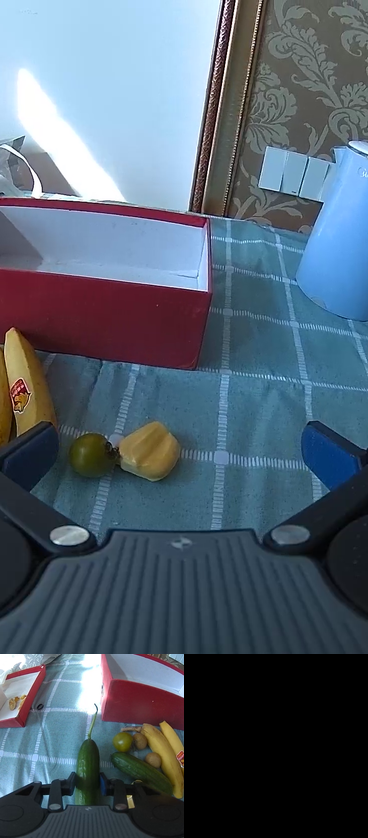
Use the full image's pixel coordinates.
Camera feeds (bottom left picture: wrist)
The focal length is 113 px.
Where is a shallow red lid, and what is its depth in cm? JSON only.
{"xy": [31, 692], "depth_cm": 20.2}
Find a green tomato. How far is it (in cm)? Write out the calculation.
Pixel: (122, 741)
Opposite edges: (118, 751), (125, 732)
Size in the image = √((125 - 118)² + (751 - 732)²) = 20 px
Physical size ≈ 3.2 cm
Depth = focal length × physical size / size in the image = 113 × 3.2 / 20 = 18.1 cm
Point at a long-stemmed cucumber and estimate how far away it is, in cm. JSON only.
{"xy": [88, 760], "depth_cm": 14.0}
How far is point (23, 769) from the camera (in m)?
0.173
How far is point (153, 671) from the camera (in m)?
0.235
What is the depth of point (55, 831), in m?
0.040
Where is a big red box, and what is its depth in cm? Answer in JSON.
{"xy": [152, 701], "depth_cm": 14.4}
